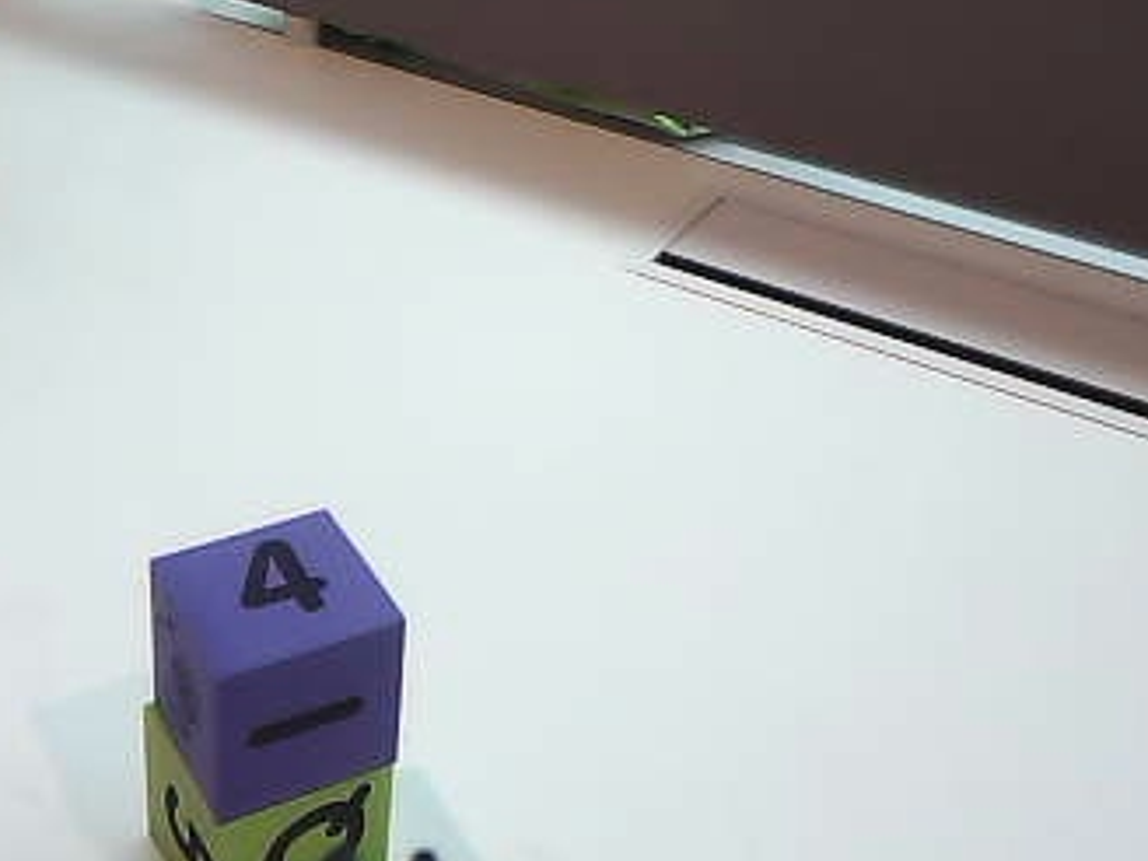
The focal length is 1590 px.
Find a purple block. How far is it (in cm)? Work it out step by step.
Pixel: (278, 635)
Edge pixels: (239, 537), (321, 783)
Size in pixels = √((321 − 239)² + (783 − 537)²) = 259 px
Physical size ≈ 6.7 cm
Distance from the camera = focal length × physical size ÷ size in pixels = 1590 × 6.7 ÷ 259 = 41.1 cm
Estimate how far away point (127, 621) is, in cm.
53.7
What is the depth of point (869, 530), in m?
0.620
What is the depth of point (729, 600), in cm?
57.5
